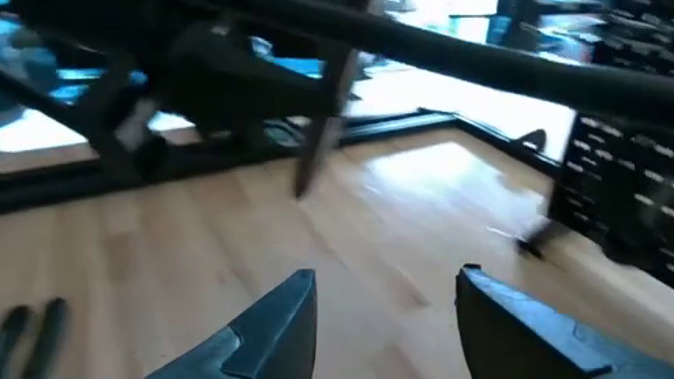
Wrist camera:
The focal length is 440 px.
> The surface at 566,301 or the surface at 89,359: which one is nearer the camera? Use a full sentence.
Of the surface at 566,301 and the surface at 89,359, the one in front from the camera's view is the surface at 89,359.
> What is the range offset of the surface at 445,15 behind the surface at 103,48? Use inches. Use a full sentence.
The distance from the camera to the surface at 445,15 minus the distance to the surface at 103,48 comes out to 81.4 in.
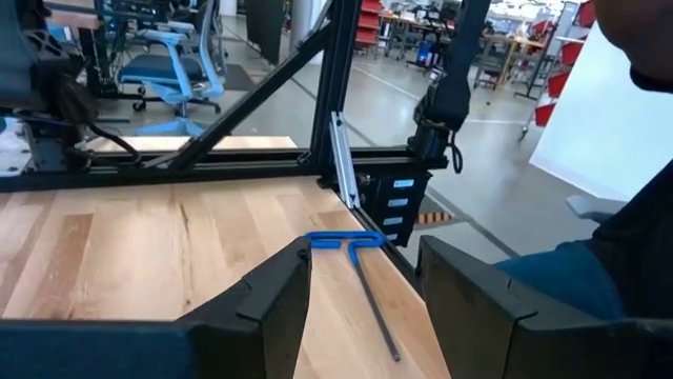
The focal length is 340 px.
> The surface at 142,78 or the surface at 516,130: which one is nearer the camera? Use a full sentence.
Of the surface at 142,78 and the surface at 516,130, the one in front from the camera's view is the surface at 142,78.
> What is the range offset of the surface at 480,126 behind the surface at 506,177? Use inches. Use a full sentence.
The distance from the camera to the surface at 480,126 minus the distance to the surface at 506,177 comes out to 51.2 in.
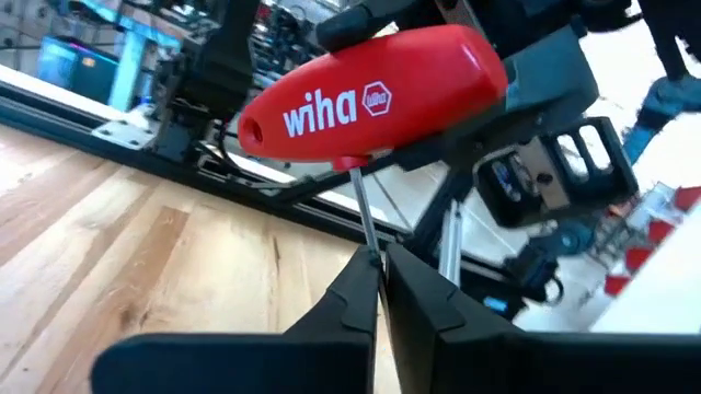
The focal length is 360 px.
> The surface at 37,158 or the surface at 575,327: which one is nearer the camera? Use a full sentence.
Of the surface at 37,158 and the surface at 575,327, the one in front from the camera's view is the surface at 37,158.
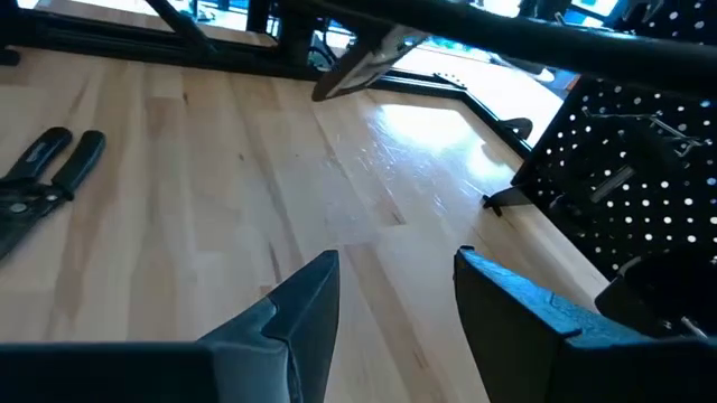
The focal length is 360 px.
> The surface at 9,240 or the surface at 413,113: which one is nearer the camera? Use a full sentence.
Of the surface at 9,240 and the surface at 413,113, the one in front from the camera's view is the surface at 9,240.
